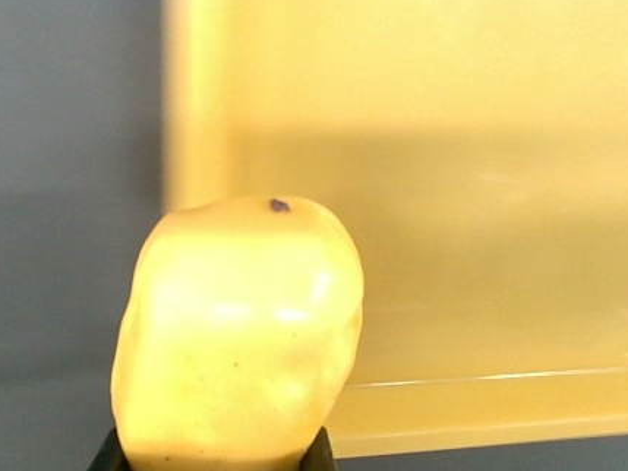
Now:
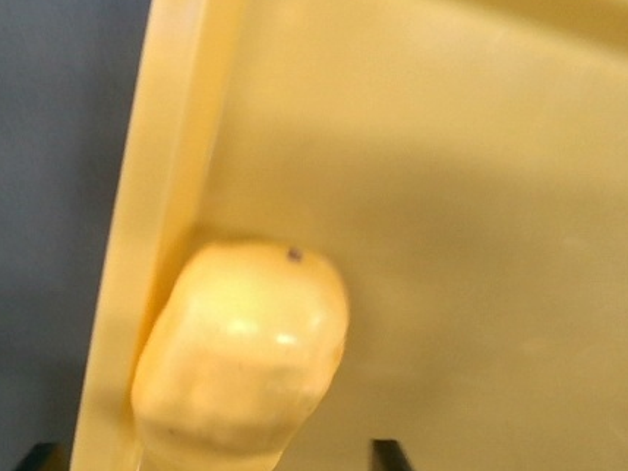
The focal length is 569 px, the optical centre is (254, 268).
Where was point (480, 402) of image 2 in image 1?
[477, 256]
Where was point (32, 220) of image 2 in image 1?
[87, 177]
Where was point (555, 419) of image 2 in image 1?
[541, 258]
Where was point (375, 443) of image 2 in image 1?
on the gripper
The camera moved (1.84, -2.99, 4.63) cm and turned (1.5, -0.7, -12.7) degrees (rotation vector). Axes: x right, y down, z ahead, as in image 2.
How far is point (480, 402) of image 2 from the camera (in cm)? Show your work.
Match in image 1: (477, 256)
Lens distortion: small
Without the rotation = (477, 256) rotated by (-1.5, 0.7, 12.7) degrees = (481, 321)
Parallax in y = 321 − 402 = -81 px
Pixels from centre = 321 − 268 = 53 px
Depth = (focal length × move down − pixels from centre × move ahead) / parallax = (569 × (-2.99) − 53 × 4.63) / (-81) = (-1701.31 − 245.39) / (-81) = -1946.7 / (-81) = 24.0 cm
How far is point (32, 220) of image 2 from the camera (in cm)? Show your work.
Match in image 1: (87, 177)
Lens distortion: small
Without the rotation = (87, 177) rotated by (-1.5, 0.7, 12.7) degrees = (117, 159)
Parallax in x = 117 − 32 = 85 px
Pixels from centre = 117 − 254 = -137 px
Depth = (focal length × move right − pixels from centre × move ahead) / parallax = (569 × 1.84 − (-137) × 4.63) / 85 = (1046.96 − (-634.31)) / 85 = 1681.27 / 85 = 19.8 cm
